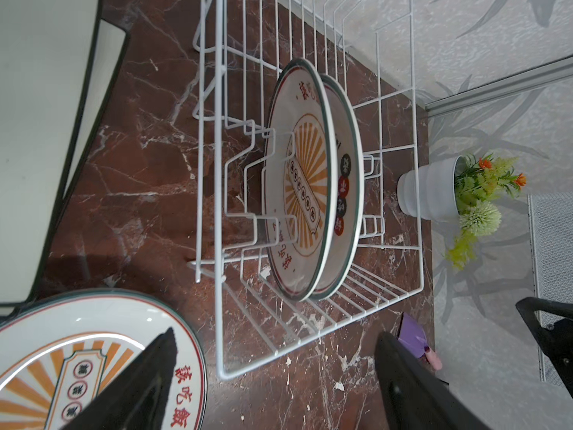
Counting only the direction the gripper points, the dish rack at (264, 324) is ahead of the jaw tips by 0.170 metres.
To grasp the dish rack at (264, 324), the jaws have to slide left.
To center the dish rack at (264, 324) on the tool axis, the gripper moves 0.010 metres to the left and 0.197 metres down.
